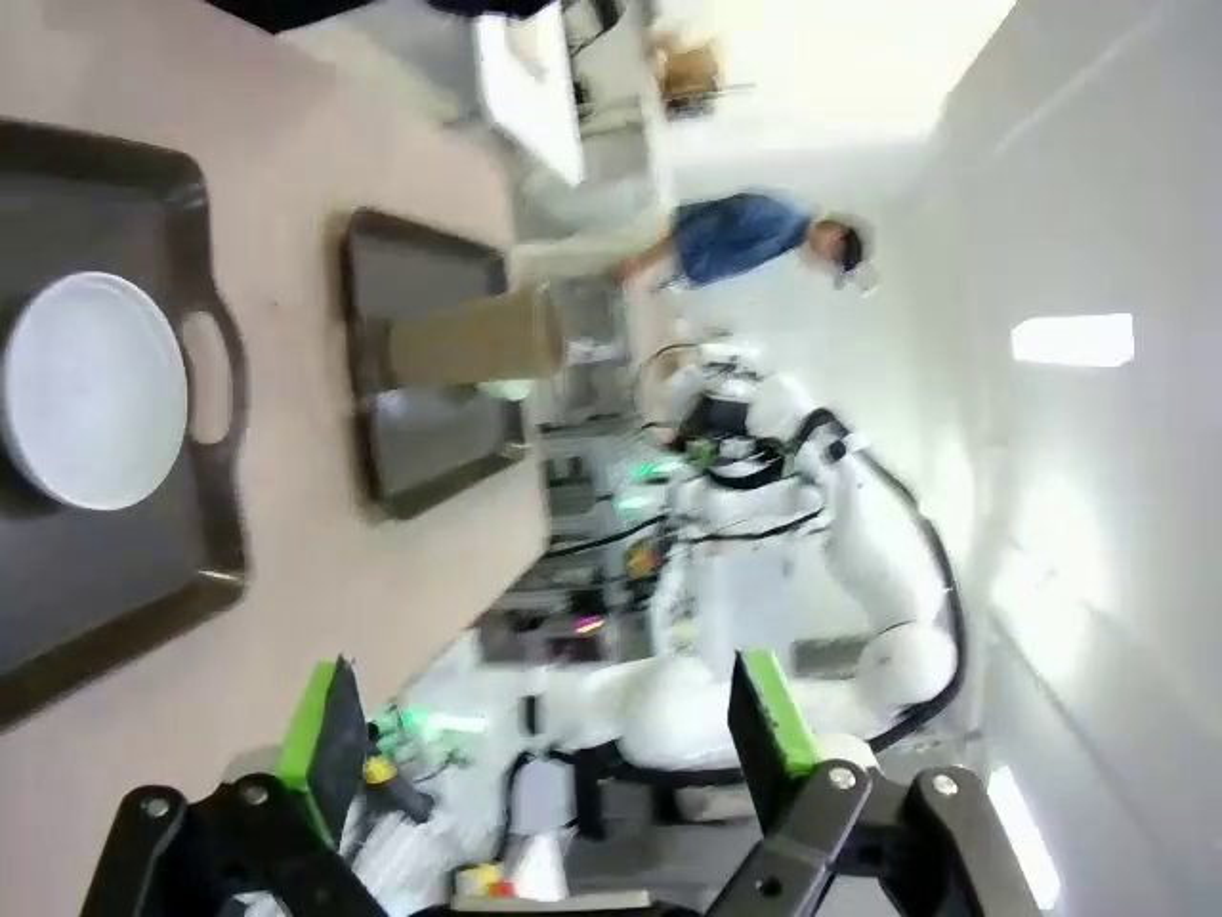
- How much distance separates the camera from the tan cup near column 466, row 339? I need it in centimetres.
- approx. 59.8 centimetres
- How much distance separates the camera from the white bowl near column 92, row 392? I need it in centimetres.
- approx. 29.1 centimetres
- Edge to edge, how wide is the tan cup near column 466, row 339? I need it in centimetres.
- approx. 7.7 centimetres
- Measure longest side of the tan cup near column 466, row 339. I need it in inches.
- approx. 6.7 inches
